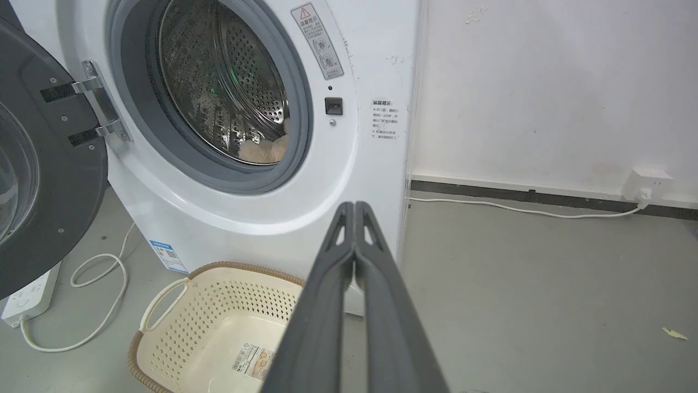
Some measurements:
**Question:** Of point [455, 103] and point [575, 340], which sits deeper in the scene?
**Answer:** point [455, 103]

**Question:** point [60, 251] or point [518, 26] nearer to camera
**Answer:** point [60, 251]

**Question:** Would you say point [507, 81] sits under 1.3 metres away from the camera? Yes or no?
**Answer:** yes

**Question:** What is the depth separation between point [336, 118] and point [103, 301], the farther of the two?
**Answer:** about 0.333 metres

